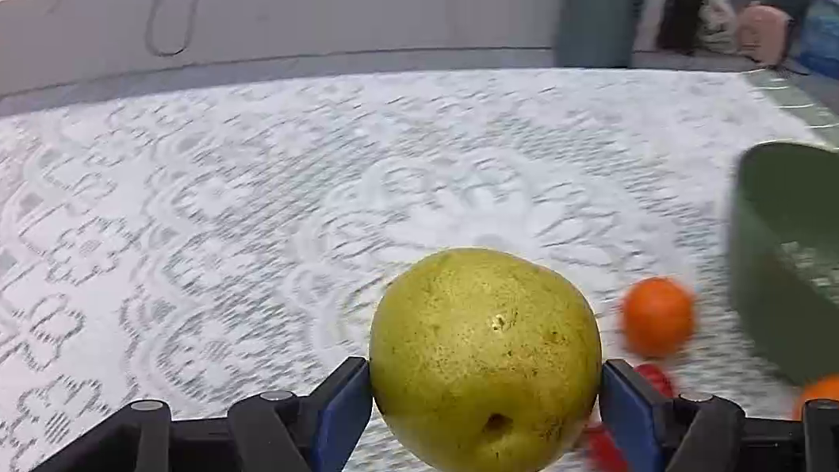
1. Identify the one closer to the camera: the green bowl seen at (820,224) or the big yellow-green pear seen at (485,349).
big yellow-green pear
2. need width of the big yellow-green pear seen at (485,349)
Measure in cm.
5.5
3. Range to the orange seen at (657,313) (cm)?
29.9
